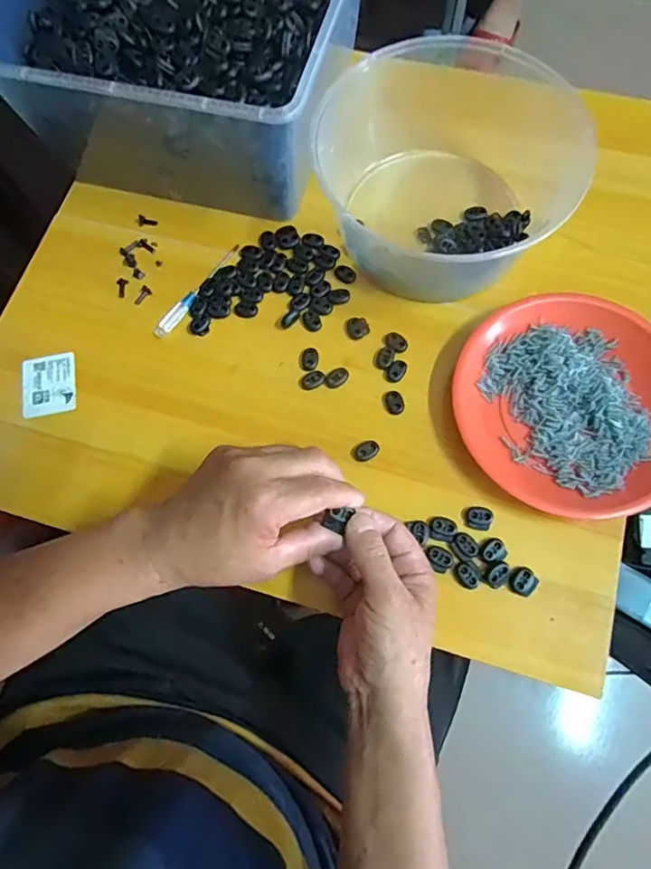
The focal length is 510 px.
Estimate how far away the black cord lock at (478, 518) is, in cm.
41.7
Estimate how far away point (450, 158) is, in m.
0.421
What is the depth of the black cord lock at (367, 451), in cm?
44.0
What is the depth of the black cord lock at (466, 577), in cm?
40.2
